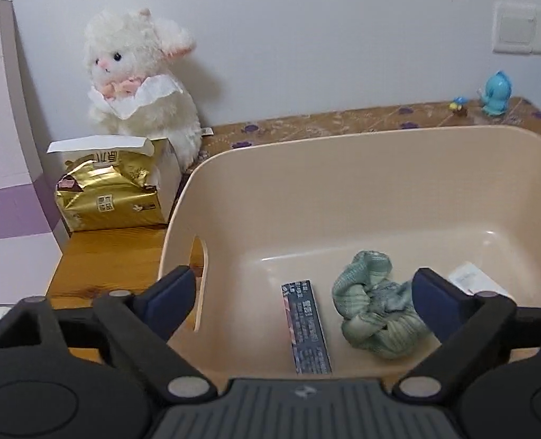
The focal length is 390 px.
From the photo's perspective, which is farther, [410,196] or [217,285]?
[410,196]

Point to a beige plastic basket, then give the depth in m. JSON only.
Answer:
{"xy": [410, 161], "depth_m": 0.326}

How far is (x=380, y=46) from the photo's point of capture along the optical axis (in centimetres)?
56.2

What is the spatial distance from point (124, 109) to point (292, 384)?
47.0 cm

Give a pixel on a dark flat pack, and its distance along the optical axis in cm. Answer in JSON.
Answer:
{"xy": [309, 327], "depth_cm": 29.1}

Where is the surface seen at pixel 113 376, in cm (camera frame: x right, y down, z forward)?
(-2.9, 2.9, 6.4)

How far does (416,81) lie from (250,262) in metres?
0.44

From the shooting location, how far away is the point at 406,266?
35.1 centimetres

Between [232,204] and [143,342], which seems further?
[232,204]

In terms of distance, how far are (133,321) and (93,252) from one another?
38.3 cm

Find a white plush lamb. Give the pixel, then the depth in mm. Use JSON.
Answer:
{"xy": [141, 76], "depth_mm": 467}

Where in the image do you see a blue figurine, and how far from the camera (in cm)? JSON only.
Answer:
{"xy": [496, 92], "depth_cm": 53.8}

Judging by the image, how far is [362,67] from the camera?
1.918 feet

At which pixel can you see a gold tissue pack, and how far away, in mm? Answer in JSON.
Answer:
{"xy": [109, 187], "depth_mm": 432}

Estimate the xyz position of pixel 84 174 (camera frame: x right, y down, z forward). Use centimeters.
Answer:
(-22.4, -4.9, 43.5)

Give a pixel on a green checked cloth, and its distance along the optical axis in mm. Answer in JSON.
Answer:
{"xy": [376, 317], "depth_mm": 268}

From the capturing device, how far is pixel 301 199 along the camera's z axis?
13.67 inches

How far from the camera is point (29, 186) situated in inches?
21.99

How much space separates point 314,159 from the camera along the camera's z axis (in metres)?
0.33

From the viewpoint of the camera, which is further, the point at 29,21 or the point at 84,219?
the point at 29,21

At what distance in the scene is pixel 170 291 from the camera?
5.03 inches

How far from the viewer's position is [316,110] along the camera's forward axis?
628mm

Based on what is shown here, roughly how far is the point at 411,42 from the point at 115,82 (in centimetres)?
45.1
